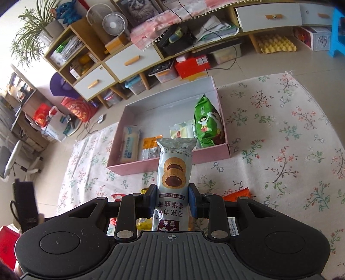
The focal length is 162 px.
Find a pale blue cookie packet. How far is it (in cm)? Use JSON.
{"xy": [174, 170], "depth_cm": 12.4}
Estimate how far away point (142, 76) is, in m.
1.038
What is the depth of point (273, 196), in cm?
18.9
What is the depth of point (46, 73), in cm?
110.6
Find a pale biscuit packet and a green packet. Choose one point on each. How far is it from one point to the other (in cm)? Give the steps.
Pale biscuit packet: at (129, 147), depth ~ 34.4 cm
Green packet: at (207, 120), depth ~ 25.1 cm
Difference in the image plane ~ 15.5 cm
Depth difference = 34.4 - 25.1 = 9.3 cm
Straight-line distance = sqrt(difference in the image plane**2 + depth difference**2) = sqrt(15.5**2 + 9.3**2) = 18.1 cm
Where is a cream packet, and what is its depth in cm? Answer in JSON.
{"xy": [182, 131], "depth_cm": 31.0}
